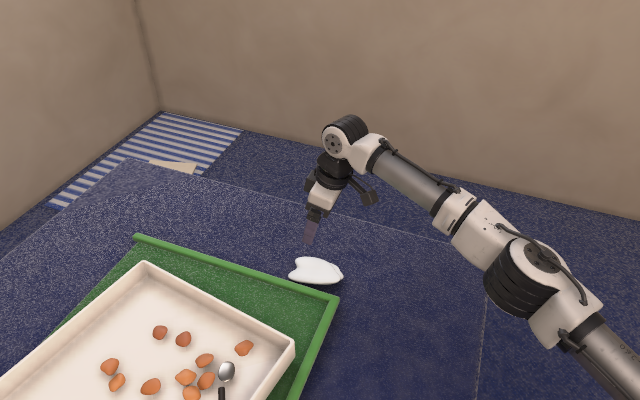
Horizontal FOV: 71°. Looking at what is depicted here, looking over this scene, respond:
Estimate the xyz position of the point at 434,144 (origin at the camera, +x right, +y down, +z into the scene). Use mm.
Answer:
(631, -306, 2454)

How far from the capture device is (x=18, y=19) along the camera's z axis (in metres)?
1.971

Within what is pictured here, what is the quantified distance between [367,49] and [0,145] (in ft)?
5.877

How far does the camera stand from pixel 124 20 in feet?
8.354

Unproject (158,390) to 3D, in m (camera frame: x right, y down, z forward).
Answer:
(-0.283, 0.334, 0.781)

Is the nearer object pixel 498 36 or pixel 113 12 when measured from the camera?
pixel 498 36

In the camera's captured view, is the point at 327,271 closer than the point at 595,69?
Yes

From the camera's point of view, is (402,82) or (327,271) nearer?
(327,271)

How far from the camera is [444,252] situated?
1.098 meters

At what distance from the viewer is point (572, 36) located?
6.234 ft

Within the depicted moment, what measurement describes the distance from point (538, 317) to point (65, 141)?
8.087 ft

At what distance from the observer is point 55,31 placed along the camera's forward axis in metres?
2.155

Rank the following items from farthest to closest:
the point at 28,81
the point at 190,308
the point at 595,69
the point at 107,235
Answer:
the point at 28,81 > the point at 595,69 > the point at 107,235 > the point at 190,308

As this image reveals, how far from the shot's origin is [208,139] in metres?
2.768

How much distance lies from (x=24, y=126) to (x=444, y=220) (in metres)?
2.189

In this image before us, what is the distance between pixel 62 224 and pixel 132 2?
1.912 meters

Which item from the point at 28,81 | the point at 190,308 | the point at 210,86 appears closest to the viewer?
the point at 190,308

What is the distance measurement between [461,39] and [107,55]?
1.895 m

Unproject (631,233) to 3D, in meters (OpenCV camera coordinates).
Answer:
(1.559, 0.168, 2.229)

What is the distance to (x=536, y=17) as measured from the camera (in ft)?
6.250

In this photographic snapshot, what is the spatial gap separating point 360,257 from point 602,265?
1568mm

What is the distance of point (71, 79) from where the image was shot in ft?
7.575

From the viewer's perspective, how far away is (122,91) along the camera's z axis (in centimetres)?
266.9
